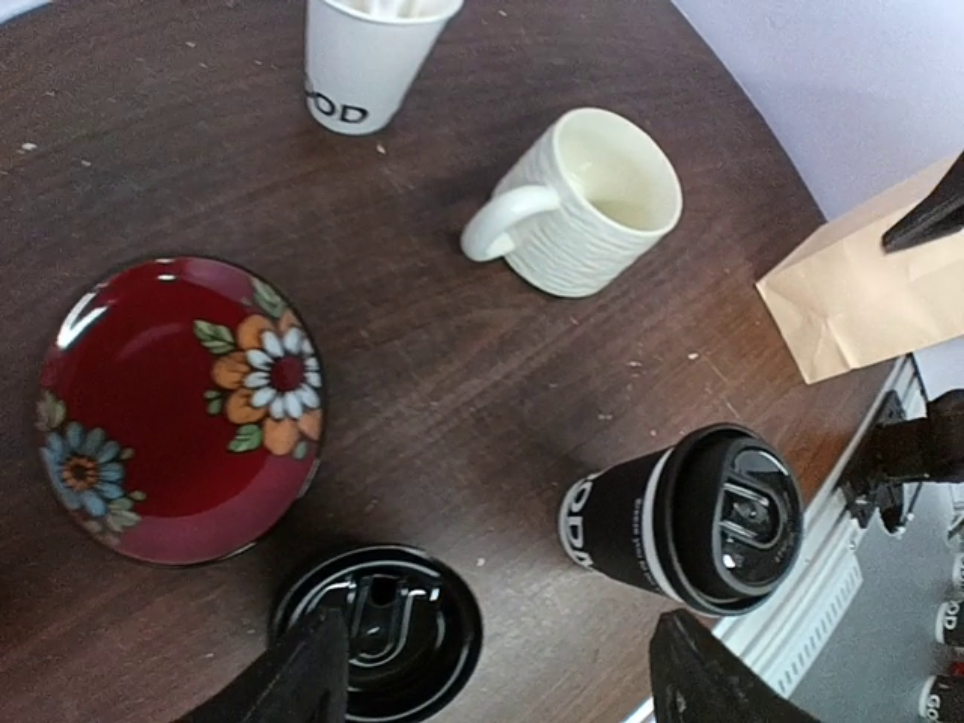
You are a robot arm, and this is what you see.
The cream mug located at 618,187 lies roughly 30.7 cm from the fingertips.
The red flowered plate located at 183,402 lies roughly 21.1 cm from the fingertips.
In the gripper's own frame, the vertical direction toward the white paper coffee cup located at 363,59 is up.
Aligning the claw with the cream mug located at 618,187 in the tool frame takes 8.0 cm to the right and 7.0 cm up.
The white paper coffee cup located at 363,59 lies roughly 27.6 cm from the fingertips.
